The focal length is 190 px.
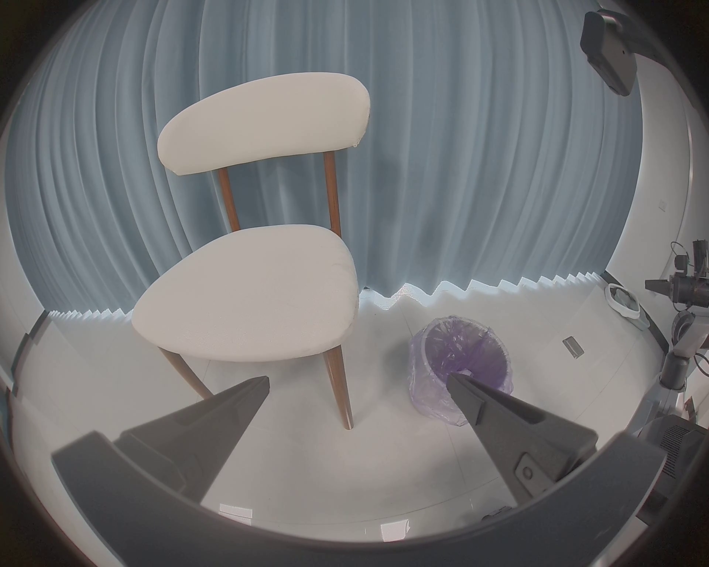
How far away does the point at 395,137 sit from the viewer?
482 millimetres

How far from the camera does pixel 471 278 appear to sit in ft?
2.92

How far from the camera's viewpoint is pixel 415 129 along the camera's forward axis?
0.47m

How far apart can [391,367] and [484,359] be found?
0.983ft

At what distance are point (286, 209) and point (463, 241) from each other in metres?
0.77

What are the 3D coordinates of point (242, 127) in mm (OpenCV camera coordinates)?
(-269, -381, 334)

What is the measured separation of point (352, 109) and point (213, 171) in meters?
0.43

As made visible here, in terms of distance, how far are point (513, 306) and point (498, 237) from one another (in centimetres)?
37.3

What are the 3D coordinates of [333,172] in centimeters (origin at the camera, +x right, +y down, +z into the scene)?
(-5.3, -28.8, 44.2)

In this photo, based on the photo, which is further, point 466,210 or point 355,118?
point 466,210

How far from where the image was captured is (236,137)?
1.146 feet

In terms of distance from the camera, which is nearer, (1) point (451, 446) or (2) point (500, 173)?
(1) point (451, 446)

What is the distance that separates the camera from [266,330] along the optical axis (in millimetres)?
240

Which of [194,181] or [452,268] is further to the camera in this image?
[452,268]

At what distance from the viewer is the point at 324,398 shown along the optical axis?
0.55 meters

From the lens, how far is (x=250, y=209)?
577mm

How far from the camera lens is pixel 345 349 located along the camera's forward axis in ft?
2.25

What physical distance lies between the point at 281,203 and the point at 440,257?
2.205ft

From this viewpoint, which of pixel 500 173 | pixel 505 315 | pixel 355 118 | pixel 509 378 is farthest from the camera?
pixel 505 315

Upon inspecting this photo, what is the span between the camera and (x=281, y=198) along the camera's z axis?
58.4 centimetres

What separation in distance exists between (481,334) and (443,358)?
135 mm

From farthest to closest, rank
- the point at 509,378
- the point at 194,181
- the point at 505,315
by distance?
the point at 505,315
the point at 194,181
the point at 509,378

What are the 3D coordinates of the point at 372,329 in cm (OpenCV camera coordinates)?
(7.1, 17.6, 75.5)
